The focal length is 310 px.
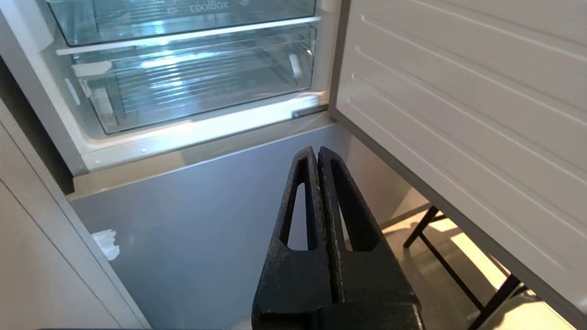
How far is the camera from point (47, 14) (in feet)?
1.364

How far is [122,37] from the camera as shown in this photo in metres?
0.473

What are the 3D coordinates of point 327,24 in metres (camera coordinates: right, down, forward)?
(0.065, -0.274, 0.606)

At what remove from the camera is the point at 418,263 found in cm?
118.1

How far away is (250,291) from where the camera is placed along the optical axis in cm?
95.2

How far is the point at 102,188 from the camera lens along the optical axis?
525 millimetres

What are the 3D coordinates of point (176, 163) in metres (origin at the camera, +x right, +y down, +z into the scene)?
(-0.218, -0.003, 0.575)

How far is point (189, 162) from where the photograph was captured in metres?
0.580

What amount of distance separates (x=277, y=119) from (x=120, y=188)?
1.083ft

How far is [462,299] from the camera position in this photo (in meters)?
1.089

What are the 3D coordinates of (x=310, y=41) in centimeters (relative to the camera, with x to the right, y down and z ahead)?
(3.3, -24.9, 62.6)

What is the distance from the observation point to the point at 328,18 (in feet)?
1.961

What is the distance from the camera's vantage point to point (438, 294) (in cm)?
110.2
